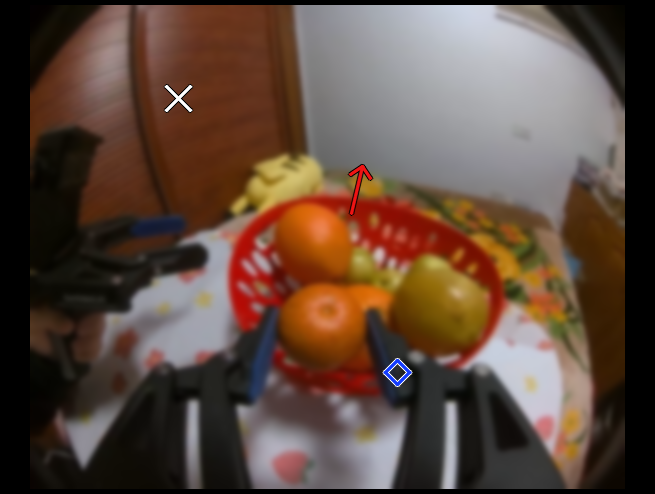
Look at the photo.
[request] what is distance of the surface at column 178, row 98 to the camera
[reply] It's about 55.2 centimetres away.
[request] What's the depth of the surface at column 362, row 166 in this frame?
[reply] Depth: 202.3 centimetres.
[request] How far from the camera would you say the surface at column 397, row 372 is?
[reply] Close to 6.8 centimetres.
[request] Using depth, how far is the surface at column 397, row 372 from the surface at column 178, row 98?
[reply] The distance is about 91.9 centimetres.
